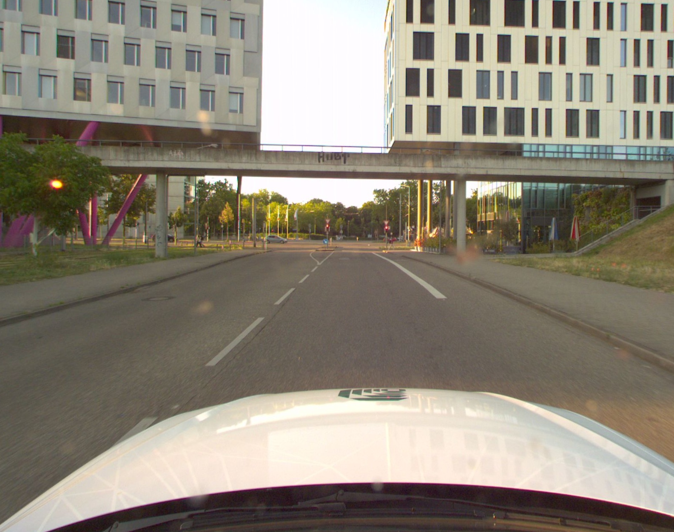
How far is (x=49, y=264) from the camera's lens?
18.8m

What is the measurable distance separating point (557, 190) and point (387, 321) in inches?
1817

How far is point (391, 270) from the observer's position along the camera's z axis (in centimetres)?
1811

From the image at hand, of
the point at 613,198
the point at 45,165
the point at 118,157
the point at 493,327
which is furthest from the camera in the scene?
the point at 613,198

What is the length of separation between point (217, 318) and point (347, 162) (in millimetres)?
20447

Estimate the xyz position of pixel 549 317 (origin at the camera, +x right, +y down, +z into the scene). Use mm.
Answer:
(3735, 885, 7061)

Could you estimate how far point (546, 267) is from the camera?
51.1 feet

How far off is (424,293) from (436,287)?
4.50 ft

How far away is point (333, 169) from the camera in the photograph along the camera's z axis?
26.7m

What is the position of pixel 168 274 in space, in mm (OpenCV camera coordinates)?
(-6477, 291, 16627)

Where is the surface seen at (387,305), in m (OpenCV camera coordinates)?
(1.12, 0.82, 8.91)

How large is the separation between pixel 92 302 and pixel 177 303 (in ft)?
7.50

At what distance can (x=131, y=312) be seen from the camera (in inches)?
351

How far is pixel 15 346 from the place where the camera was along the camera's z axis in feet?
20.6

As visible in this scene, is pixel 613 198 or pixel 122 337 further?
pixel 613 198

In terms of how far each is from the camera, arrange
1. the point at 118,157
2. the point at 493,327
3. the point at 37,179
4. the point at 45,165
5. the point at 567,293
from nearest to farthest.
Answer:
1. the point at 493,327
2. the point at 567,293
3. the point at 37,179
4. the point at 45,165
5. the point at 118,157

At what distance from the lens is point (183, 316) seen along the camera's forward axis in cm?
831

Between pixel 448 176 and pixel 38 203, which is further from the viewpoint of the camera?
pixel 448 176

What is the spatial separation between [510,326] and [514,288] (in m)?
3.90

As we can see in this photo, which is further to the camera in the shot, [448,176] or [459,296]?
[448,176]

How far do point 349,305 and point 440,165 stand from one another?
793 inches

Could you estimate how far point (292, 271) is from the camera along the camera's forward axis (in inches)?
723

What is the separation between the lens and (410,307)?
852 centimetres
